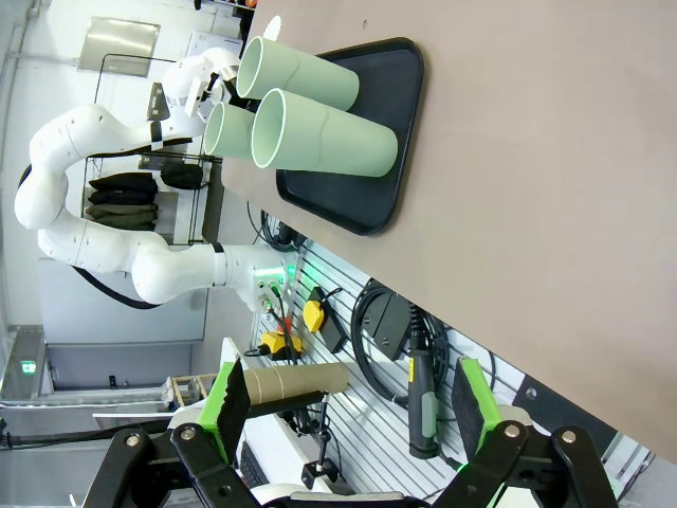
Input: How far does the surface at 564,421 sit from the surface at 538,171? No need to be exact.
Output: 30 cm
Input: How far does the surface at 567,51 sit from the surface at 479,19? No need to be exact.
Output: 12 cm
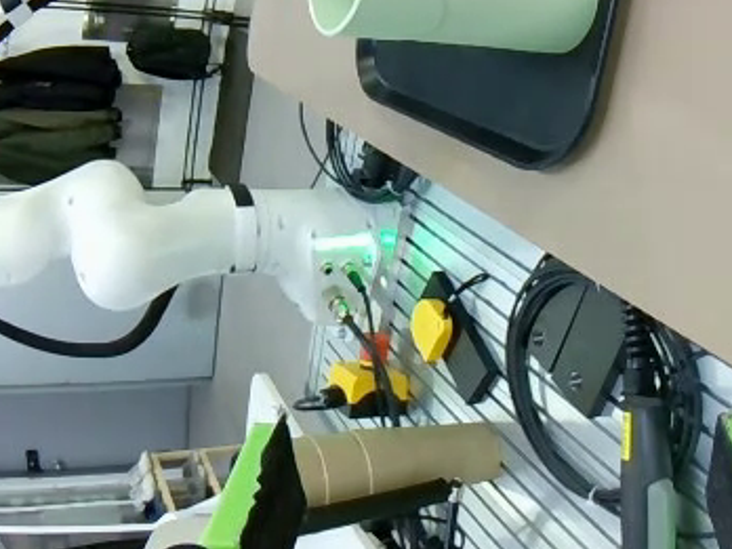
Input: How far does the surface at 188,64 sit from the surface at 503,308? No need to be exact.
Output: 348 cm
Input: How far does the surface at 57,468 sit from the surface at 198,62? No need to be exact.
Output: 285 cm
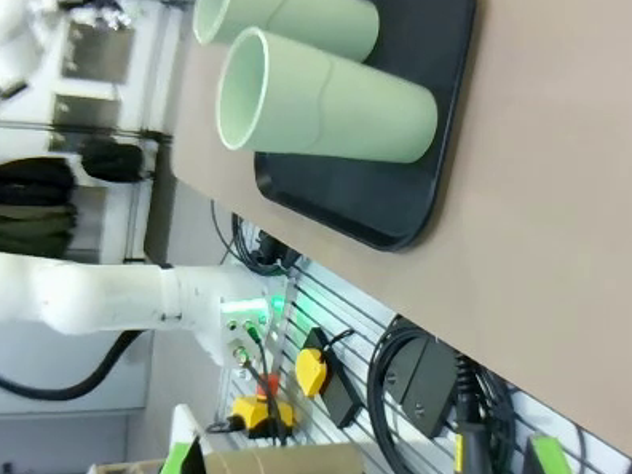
Input: How far does the surface at 474,118 sit from the surface at 599,192? No need to be exact.
Output: 13 cm
Input: How far does the surface at 358,7 sit from the surface at 473,331? No need to be exact.
Output: 32 cm
